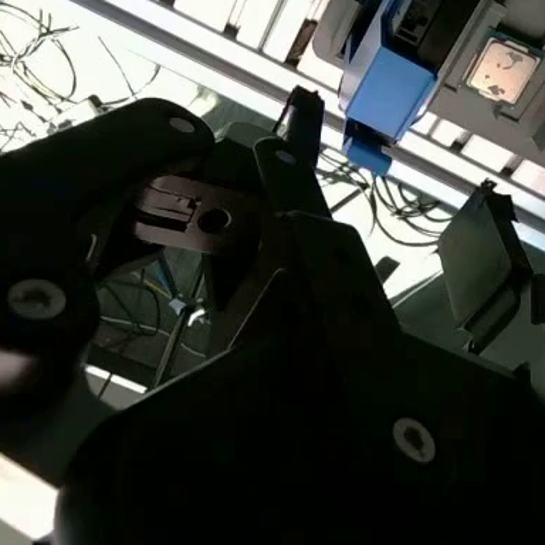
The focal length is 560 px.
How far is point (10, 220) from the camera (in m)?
0.071
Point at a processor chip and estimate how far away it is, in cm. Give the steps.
Position in the image: (501, 73)
Opposite edges: (487, 98), (518, 44)
Apparent size = sqrt((518 - 487)^2 + (98 - 44)^2) = 62 px
True size: about 3.4 cm
Depth = focal length * true size / apparent size = 560 * 3.4 / 62 = 30.7 cm
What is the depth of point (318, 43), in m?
0.328
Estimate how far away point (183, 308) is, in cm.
108.1
